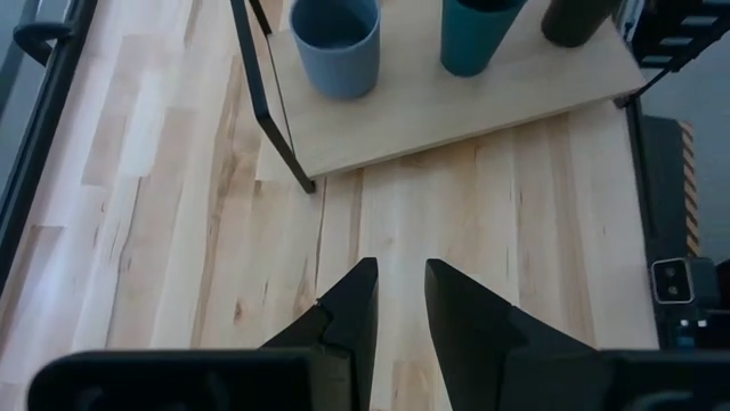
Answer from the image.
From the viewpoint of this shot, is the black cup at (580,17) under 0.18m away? no
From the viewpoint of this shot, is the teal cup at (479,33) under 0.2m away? no
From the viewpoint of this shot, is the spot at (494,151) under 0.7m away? yes
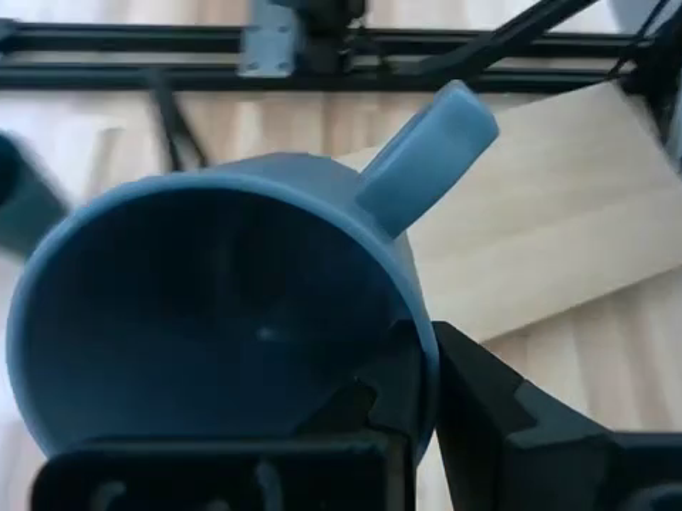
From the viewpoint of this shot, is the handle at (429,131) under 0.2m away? yes
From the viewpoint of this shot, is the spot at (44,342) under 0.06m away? no
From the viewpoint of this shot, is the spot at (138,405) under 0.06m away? no
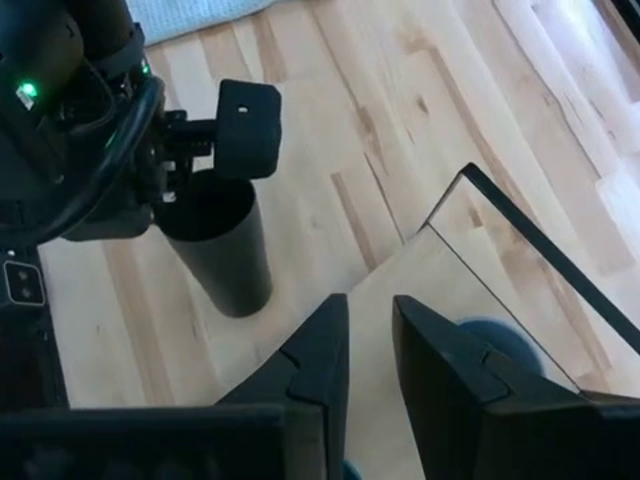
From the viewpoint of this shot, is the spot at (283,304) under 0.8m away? yes
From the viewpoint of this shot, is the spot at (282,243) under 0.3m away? no
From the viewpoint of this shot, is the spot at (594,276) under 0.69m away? yes
